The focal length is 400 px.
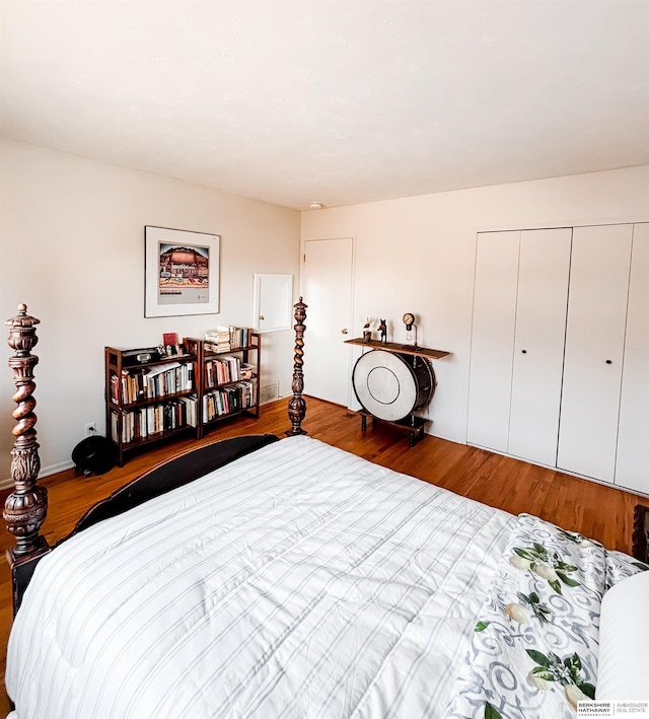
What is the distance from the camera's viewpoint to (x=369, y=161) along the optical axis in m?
2.89

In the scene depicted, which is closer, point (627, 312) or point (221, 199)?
point (627, 312)

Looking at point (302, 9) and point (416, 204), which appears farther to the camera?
point (416, 204)

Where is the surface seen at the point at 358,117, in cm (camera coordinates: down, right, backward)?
(-130, 18, -214)

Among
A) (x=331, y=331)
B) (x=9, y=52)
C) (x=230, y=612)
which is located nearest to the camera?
(x=230, y=612)

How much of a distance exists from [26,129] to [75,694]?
2908 mm

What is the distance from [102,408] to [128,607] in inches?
102

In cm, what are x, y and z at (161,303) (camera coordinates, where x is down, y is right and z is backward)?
(-50, -146, -359)

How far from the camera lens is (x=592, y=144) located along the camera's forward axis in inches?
96.1

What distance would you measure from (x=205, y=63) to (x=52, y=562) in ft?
6.43

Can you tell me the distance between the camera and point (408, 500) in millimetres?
1711

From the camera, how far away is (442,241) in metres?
3.82

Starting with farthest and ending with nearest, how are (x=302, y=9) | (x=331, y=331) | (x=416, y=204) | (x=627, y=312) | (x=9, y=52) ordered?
(x=331, y=331) > (x=416, y=204) > (x=627, y=312) > (x=9, y=52) > (x=302, y=9)

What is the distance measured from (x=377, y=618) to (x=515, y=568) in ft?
1.51

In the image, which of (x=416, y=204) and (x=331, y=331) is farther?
(x=331, y=331)

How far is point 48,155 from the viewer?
277 cm

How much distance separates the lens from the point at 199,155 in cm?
285

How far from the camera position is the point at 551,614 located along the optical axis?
107cm

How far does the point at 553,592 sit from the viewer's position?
113cm

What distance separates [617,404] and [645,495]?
70 cm

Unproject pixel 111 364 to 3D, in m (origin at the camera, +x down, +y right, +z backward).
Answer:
(0.04, -1.73, -3.25)

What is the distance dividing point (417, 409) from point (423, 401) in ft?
0.35

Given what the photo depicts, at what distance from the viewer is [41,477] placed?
2.98 metres
